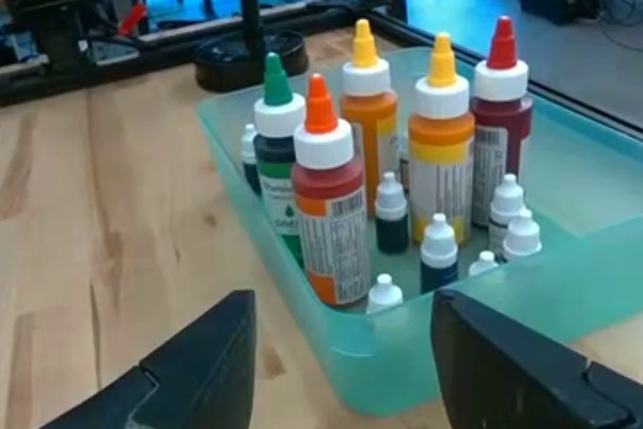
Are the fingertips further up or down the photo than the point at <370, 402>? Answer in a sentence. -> In the photo, the fingertips appear further up.
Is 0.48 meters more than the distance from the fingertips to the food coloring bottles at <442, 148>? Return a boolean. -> true
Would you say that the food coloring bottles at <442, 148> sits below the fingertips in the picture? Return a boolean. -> False.
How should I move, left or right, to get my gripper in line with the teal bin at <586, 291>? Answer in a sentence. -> With the gripper as reference, the teal bin at <586, 291> sits to the right.
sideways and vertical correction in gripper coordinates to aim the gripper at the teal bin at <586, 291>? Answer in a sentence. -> In the end effector's frame, pointing the fingers straight at the teal bin at <586, 291> calls for a shift of 11.2 centimeters to the right and 5.8 centimeters down.
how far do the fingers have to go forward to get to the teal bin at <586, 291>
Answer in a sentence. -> Along where the gripper points, the separation between its tips and the teal bin at <586, 291> is 12.8 centimeters.
